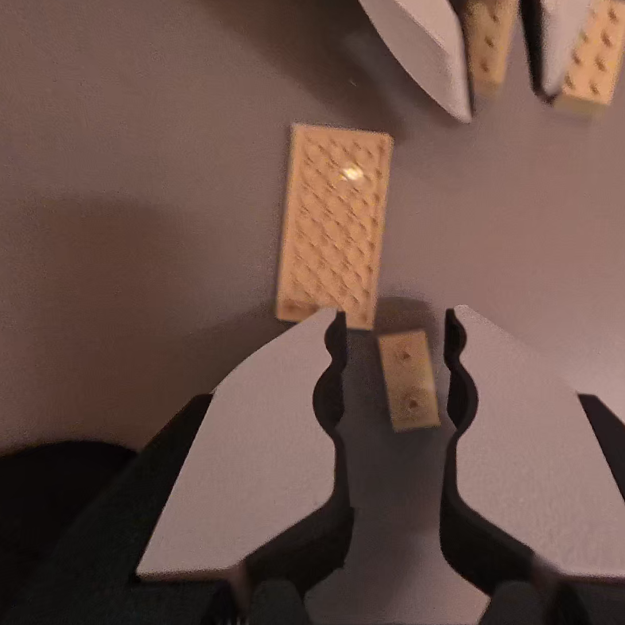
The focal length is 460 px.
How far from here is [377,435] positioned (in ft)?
0.51

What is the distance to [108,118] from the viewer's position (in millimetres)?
178

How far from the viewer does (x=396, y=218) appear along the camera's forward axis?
0.521 ft

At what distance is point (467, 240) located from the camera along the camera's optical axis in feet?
0.51

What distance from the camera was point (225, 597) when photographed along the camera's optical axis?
63 millimetres

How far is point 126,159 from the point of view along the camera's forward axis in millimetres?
176

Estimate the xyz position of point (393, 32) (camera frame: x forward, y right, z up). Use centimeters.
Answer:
(11.4, 2.1, 6.7)

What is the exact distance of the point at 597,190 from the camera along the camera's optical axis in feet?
0.48

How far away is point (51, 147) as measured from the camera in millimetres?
181

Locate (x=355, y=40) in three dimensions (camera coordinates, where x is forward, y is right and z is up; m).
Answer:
(0.164, 0.017, 0.092)

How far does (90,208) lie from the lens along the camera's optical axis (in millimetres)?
178

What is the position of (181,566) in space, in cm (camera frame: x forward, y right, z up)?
(6.5, -1.7, -3.5)
